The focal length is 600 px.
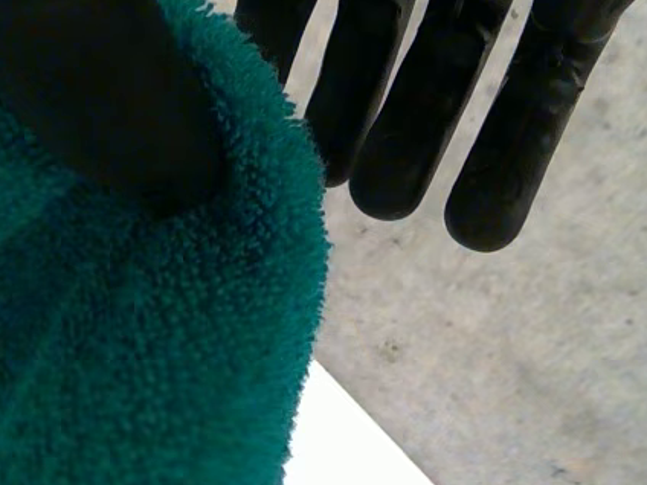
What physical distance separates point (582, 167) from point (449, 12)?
0.52m

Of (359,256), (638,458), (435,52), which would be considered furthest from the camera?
(359,256)

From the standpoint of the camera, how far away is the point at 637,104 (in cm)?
57.2

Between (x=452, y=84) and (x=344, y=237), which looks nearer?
(x=452, y=84)

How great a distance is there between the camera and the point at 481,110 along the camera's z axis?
2.064 feet

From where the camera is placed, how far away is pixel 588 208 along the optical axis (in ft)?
1.94

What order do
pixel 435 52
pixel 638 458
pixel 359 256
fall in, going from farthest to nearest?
pixel 359 256 → pixel 638 458 → pixel 435 52

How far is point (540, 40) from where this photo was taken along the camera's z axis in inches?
4.71

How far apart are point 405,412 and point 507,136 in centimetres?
58.8

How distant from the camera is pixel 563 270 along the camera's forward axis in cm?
60.1

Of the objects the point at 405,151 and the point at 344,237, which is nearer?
the point at 405,151

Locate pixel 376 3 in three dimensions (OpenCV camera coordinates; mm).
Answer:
(12, -55, 137)

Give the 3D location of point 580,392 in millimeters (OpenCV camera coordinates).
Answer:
(250, 147, 596)

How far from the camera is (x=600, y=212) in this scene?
1.923 ft

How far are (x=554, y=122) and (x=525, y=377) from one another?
1.787 ft

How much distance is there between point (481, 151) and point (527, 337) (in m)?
0.53

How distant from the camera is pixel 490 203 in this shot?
0.12 metres

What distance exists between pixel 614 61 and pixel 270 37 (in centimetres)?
54.1

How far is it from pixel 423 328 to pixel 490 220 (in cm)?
55.2

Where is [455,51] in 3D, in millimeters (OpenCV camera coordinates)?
(28, -41, 129)

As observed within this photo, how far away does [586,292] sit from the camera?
1.944 ft

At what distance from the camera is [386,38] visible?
0.14 m

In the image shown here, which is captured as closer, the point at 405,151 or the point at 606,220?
the point at 405,151
